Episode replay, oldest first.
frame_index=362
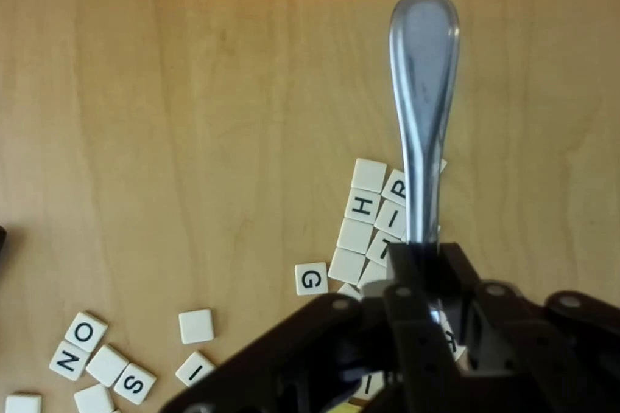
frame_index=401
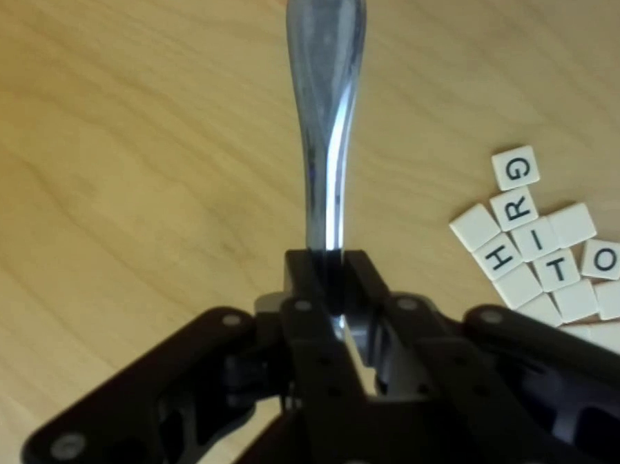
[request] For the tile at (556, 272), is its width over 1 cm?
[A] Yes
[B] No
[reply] A
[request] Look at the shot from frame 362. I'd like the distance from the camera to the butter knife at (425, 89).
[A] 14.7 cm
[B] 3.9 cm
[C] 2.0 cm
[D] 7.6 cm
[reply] A
